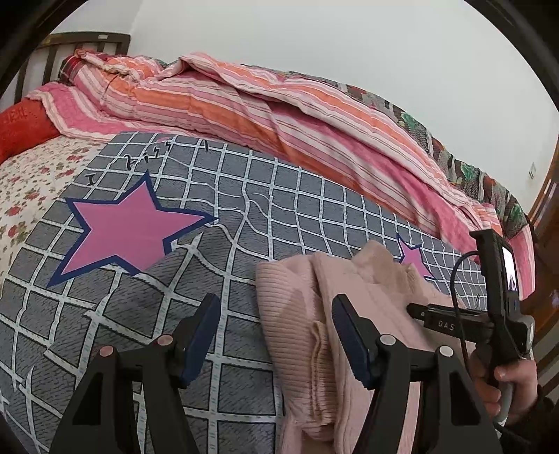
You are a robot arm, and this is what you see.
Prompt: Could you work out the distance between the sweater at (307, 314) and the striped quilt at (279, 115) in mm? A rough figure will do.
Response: 363 mm

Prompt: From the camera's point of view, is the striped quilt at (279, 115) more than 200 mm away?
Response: yes

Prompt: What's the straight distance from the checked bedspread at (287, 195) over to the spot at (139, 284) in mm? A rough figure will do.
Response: 259 mm

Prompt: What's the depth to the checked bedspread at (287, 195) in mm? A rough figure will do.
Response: 332 mm

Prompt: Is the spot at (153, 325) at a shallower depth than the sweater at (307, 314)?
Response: yes

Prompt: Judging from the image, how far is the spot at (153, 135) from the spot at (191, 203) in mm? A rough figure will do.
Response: 177 mm

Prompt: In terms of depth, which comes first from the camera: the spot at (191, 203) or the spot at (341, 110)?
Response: the spot at (191, 203)

